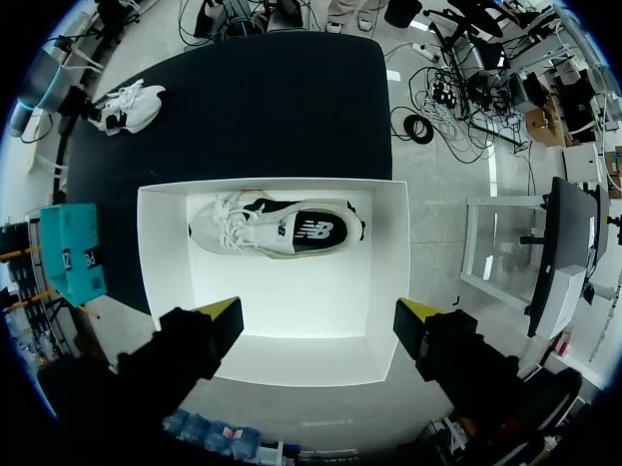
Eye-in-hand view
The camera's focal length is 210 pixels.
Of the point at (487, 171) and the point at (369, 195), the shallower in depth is the point at (369, 195).
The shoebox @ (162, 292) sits 28.6 centimeters from the camera.
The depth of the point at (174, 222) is 33.3 centimeters.
